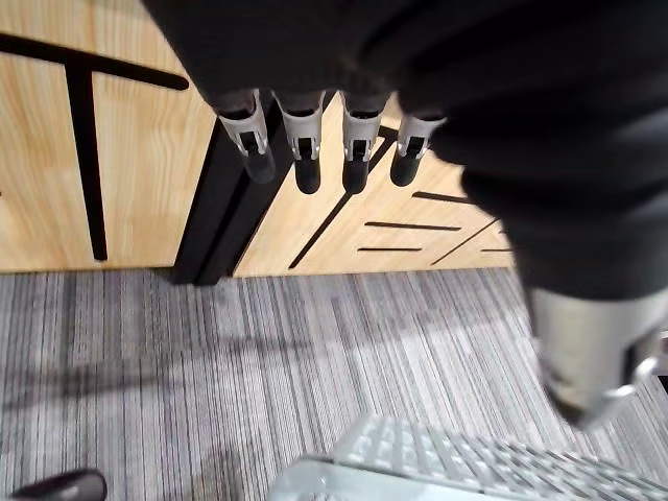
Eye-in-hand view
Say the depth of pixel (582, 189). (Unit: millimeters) 62
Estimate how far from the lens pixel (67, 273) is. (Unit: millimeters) 595
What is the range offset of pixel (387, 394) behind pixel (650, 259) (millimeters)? 754
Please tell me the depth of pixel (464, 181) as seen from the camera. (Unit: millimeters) 78
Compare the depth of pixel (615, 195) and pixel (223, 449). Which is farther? pixel (223, 449)
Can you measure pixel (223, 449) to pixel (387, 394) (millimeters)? 407
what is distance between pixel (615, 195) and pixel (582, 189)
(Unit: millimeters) 5
